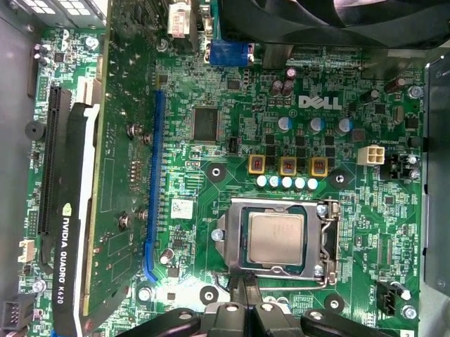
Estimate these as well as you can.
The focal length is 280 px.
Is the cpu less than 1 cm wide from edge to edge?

no

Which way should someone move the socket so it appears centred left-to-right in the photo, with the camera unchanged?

left

